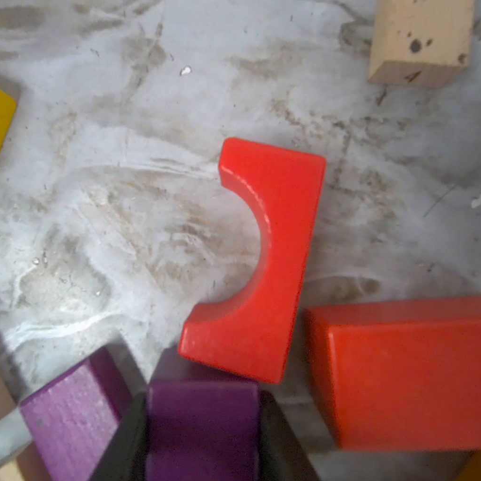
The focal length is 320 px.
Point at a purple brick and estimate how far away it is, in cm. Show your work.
Position in the image: (202, 402)
Endpoints: (148, 427), (258, 428)
Apparent size = √((258 - 148)² + (428 - 427)²) = 110 px
Physical size ≈ 2.8 cm
Distance from the camera = focal length × physical size / apparent size = 320 × 2.8 / 110 = 8.1 cm
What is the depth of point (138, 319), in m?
0.115
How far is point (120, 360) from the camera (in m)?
0.115
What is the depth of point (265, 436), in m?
0.077
